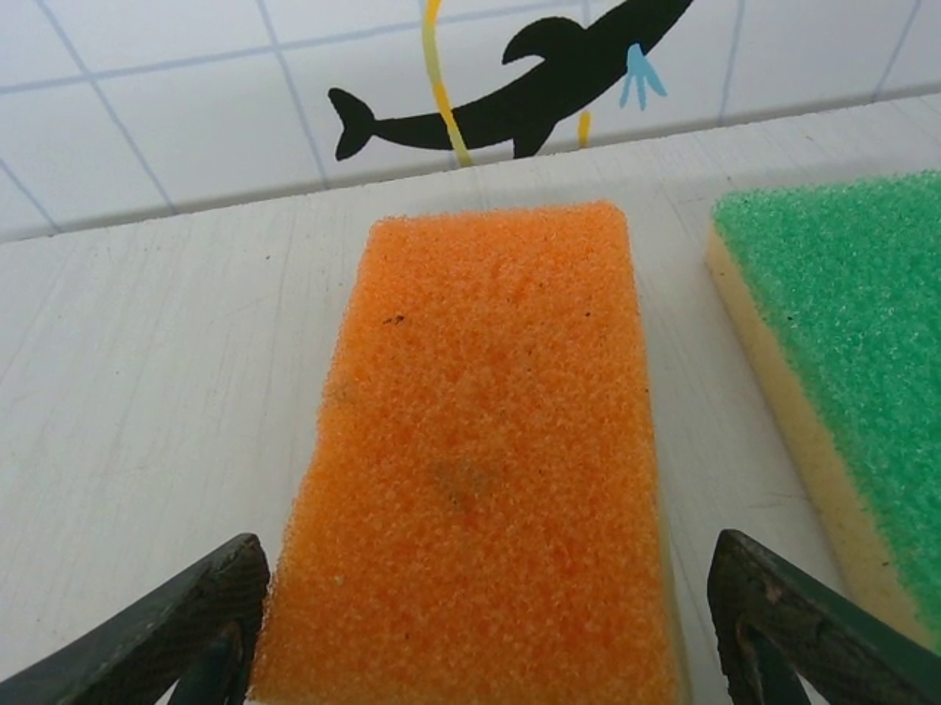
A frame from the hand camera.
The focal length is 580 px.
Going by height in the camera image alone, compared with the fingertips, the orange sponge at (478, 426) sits higher.
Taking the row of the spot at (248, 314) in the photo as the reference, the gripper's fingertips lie below it.
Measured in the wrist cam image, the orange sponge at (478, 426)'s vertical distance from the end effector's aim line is 1.5 centimetres up.
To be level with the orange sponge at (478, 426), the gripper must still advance 1.8 centimetres.
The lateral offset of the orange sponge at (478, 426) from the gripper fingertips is 0.2 centimetres left.
